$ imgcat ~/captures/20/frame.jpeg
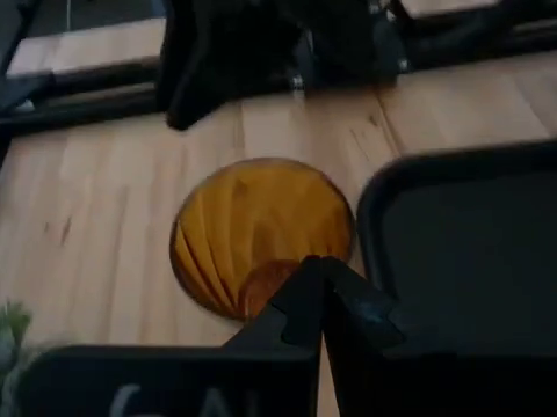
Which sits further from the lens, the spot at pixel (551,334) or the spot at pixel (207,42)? spot at pixel (551,334)
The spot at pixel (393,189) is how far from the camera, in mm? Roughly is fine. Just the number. 301
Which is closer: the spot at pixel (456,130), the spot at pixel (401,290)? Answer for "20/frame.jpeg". spot at pixel (401,290)
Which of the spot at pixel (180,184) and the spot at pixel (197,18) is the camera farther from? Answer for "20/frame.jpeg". spot at pixel (180,184)
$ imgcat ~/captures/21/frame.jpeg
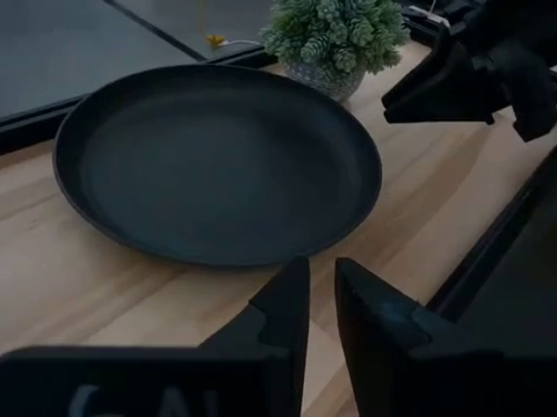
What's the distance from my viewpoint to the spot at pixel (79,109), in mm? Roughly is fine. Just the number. 299
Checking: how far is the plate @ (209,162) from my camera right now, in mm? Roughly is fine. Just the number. 311
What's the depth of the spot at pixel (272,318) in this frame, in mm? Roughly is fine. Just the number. 68
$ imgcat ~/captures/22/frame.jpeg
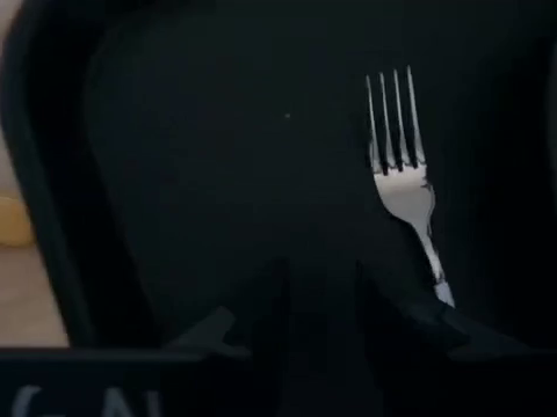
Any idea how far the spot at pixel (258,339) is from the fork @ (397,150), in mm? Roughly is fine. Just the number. 90
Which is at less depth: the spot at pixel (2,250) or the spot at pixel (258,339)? spot at pixel (258,339)
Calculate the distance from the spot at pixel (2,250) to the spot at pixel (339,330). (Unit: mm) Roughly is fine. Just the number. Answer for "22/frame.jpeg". 119
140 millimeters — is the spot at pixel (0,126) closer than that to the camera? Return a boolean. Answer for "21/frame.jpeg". False
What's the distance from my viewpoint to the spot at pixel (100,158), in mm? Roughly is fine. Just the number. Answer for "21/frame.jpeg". 294
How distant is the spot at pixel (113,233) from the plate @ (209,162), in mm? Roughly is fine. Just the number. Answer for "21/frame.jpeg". 104
